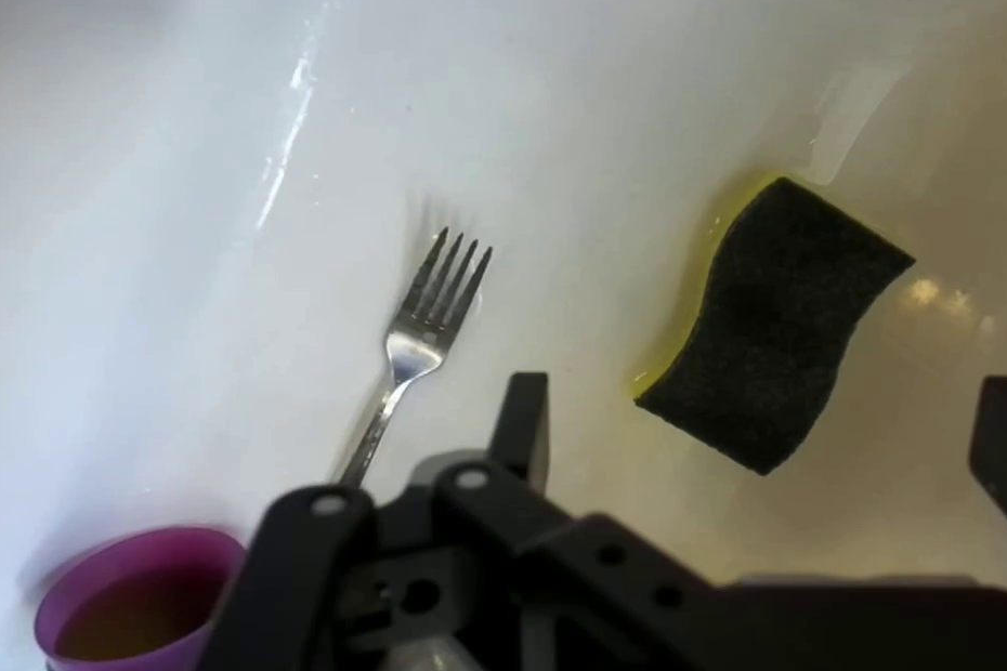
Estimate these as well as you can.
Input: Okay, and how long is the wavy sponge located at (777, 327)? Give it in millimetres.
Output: 115 mm
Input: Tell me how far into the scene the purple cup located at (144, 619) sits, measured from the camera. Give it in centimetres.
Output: 34.0 cm
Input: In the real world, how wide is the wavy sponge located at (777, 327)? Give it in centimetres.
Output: 7.0 cm
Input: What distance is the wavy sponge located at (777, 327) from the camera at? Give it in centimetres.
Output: 33.6 cm
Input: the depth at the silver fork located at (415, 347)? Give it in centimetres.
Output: 34.3 cm
